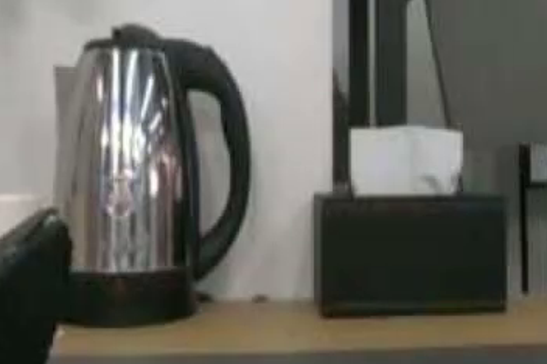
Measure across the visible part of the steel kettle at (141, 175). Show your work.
Real size ≈ 20.1 cm
Endpoints: (56, 175), (249, 175)
Apparent size = 249 - 56 = 193 px
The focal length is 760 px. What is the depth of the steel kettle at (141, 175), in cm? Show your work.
Depth = focal length · real size / apparent size = 760 · 20.1 / 193 = 79.2 cm
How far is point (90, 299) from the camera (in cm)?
73.9
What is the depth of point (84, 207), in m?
0.747
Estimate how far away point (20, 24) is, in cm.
89.4
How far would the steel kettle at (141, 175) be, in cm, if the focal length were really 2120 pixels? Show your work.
Depth = focal length · real size / apparent size = 2120 · 20.1 / 193 = 220.8 cm
